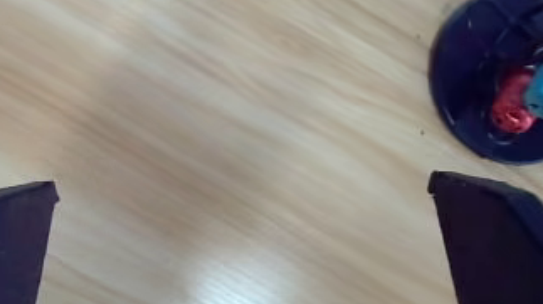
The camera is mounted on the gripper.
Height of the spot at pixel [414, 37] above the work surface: 0.0 cm.
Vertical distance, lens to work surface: 29.2 cm.
